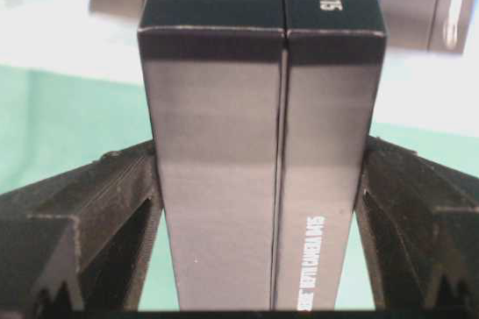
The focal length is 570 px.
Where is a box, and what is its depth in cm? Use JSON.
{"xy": [264, 162], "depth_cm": 12.7}
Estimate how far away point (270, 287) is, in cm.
16.0
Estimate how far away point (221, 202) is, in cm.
13.8
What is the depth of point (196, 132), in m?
0.12
